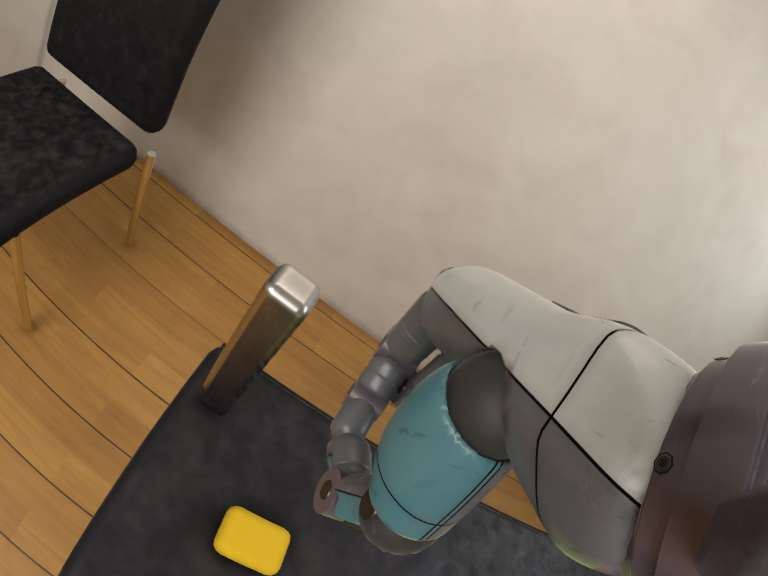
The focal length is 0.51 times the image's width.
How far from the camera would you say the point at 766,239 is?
115.4 centimetres

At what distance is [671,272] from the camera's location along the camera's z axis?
4.575ft

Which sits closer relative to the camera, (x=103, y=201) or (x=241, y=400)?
(x=241, y=400)

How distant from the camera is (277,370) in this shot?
1535mm

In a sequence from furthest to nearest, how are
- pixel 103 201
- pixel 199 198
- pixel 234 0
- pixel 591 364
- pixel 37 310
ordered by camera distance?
pixel 199 198, pixel 103 201, pixel 234 0, pixel 37 310, pixel 591 364

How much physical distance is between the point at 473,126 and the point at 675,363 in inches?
55.28

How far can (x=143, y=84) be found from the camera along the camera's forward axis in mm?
877

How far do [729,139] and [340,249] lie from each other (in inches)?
68.61

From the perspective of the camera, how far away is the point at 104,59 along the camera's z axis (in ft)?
2.773

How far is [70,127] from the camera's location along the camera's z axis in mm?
837

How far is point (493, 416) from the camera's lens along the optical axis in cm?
8.7

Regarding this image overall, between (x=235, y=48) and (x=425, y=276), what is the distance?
128.1 centimetres

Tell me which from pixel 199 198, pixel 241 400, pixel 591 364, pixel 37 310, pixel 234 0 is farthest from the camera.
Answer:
pixel 199 198

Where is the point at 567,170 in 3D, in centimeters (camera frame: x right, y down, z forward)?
(68.3, -43.8, 130.6)

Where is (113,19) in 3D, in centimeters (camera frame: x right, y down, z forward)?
(-79.8, -79.2, 76.6)

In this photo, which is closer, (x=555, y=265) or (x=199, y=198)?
(x=555, y=265)

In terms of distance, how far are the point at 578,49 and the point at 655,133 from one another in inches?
16.60

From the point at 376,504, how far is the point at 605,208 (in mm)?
1552

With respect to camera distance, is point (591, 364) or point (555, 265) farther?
point (555, 265)

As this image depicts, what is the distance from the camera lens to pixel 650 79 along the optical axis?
1.022m

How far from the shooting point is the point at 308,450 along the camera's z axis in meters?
0.542

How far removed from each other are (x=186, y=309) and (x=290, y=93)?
37.45 inches

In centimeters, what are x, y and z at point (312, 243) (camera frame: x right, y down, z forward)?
(-32.7, -20.3, 176.4)
